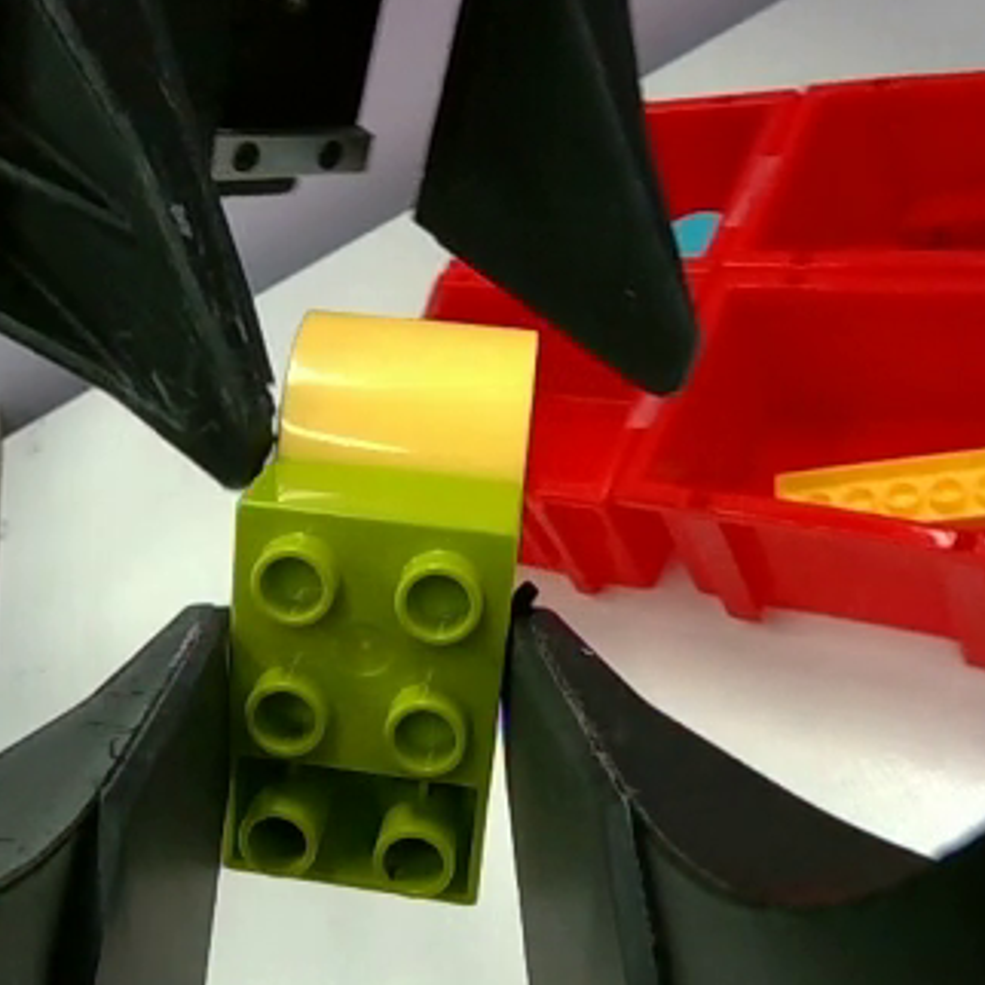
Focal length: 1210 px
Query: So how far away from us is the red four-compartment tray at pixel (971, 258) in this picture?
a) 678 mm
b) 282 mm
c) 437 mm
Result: c
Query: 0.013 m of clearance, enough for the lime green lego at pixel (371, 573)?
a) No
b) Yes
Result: a
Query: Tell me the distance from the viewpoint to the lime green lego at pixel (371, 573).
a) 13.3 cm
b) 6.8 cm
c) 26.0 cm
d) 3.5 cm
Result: a
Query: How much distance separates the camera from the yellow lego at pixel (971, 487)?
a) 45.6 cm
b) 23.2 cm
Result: a
